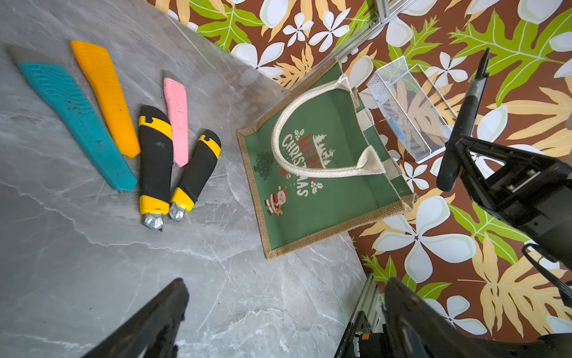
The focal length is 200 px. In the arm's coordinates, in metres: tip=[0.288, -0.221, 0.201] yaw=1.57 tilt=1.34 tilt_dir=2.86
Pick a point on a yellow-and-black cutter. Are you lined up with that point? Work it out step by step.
Yellow-and-black cutter: at (203, 160)
Spot straight below the gripper: (128, 331)
Error right in the picture ~ 0.002 m
Error up in the picture ~ 0.201 m
Picture right, in the arm's axes = (cos(yaw), sin(yaw)) = (cos(1.57), sin(1.57)) = (0.001, 1.000)
Picture up, in the arm's axes = (-sin(yaw), cos(yaw)) = (-1.000, 0.001)
Move = error right * picture right + error up * picture up = 0.002 * (0.001, 1.000) + 0.201 * (-1.000, 0.001) = (-0.201, 0.002) m
Goal = tip + move = (0.288, -0.221) + (-0.201, 0.002) = (0.087, -0.219) m
Length of the move = sqrt((-0.201)**2 + 0.002**2) = 0.201 m
Lined up (within 0.02 m)? 0.201 >= 0.02, so no
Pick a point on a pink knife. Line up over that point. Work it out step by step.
Pink knife: at (175, 93)
Spot straight below the gripper: (128, 331)
Error right in the picture ~ -0.075 m, ignoring height (the point only appears right of the landing spot because of the viewpoint)
Error up in the picture ~ 0.284 m
Picture right, in the arm's axes = (cos(yaw), sin(yaw)) = (cos(1.57), sin(1.57)) = (0.001, 1.000)
Picture up, in the arm's axes = (-sin(yaw), cos(yaw)) = (-1.000, 0.001)
Move = error right * picture right + error up * picture up = -0.075 * (0.001, 1.000) + 0.284 * (-1.000, 0.001) = (-0.284, -0.075) m
Goal = tip + move = (0.288, -0.221) + (-0.284, -0.075) = (0.004, -0.296) m
Length of the move = sqrt((-0.284)**2 + (-0.075)**2) = 0.294 m
Lined up before the move (within 0.02 m)? 0.294 >= 0.02, so no
